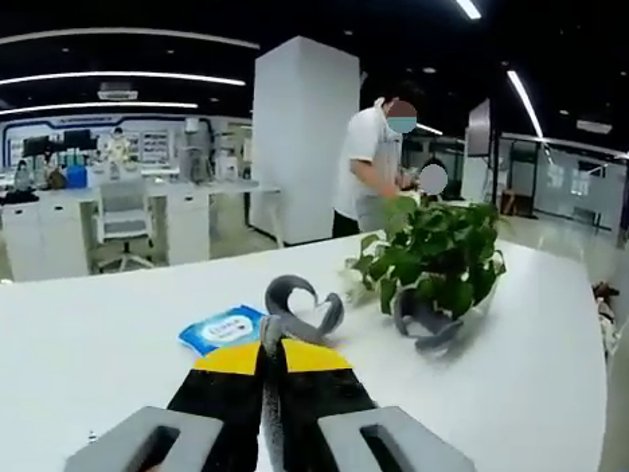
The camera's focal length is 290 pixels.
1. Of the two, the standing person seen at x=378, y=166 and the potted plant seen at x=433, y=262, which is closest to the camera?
The potted plant
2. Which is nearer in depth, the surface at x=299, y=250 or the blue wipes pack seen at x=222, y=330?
The blue wipes pack seen at x=222, y=330
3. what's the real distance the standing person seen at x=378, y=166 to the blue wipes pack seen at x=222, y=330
1.30 m
